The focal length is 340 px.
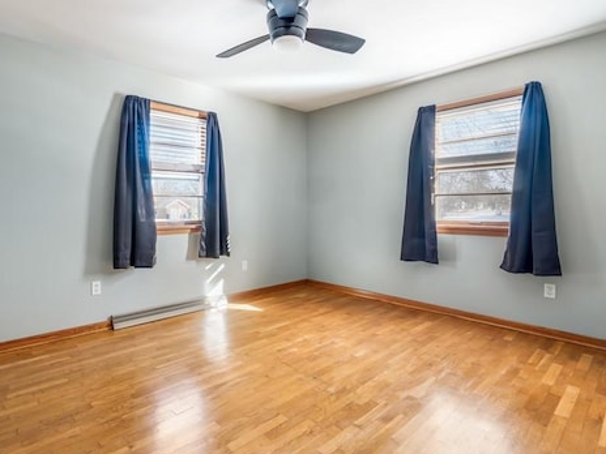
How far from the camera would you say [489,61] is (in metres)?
3.52

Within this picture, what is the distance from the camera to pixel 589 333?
316cm

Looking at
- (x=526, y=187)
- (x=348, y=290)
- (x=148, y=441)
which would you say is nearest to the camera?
(x=148, y=441)

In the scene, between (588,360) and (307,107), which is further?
(307,107)

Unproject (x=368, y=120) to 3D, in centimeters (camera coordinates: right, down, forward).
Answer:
(80, -135, 442)

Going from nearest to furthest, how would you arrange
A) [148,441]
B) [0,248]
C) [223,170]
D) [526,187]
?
[148,441]
[0,248]
[526,187]
[223,170]

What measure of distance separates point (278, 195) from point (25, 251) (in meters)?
2.99

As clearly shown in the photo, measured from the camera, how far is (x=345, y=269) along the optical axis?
475cm

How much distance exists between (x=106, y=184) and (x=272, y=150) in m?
2.24

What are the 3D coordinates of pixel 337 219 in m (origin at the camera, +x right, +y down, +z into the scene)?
(0.44, -0.11, 4.80)

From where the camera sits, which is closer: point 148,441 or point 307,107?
point 148,441

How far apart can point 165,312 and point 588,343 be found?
12.3ft

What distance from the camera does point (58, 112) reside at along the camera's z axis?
2714 millimetres

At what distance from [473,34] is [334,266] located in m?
3.02

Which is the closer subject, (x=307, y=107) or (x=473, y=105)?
(x=473, y=105)

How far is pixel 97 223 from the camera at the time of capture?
118 inches

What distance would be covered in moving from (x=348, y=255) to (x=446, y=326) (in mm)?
1541

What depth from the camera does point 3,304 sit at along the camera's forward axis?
2.47m

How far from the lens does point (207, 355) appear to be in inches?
103

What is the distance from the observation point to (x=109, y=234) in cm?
307

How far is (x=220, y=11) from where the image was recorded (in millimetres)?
2319

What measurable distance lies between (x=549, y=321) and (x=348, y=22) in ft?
10.0

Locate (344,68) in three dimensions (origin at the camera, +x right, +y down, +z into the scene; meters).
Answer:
(0.39, -1.60, 3.47)
